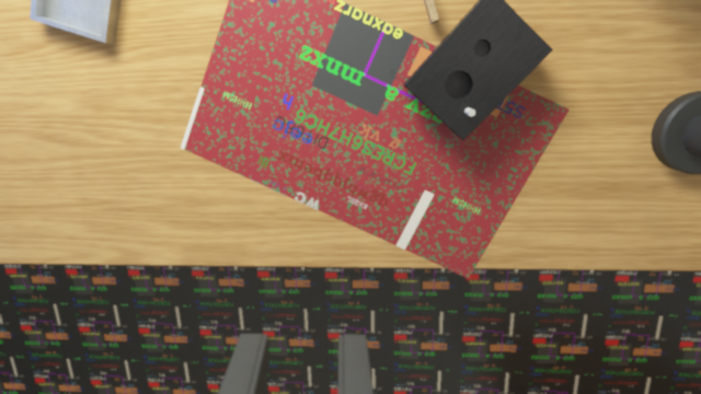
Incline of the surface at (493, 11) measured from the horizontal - 0 degrees
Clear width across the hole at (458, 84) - 3 centimeters
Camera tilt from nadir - 16 degrees
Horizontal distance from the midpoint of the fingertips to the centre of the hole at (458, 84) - 12 centimeters
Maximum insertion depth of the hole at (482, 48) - 1 centimeter
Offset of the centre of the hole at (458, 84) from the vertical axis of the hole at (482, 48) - 4 centimeters
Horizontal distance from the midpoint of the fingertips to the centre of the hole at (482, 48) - 16 centimeters
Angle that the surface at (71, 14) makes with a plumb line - 90 degrees
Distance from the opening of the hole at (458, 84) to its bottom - 2 centimeters
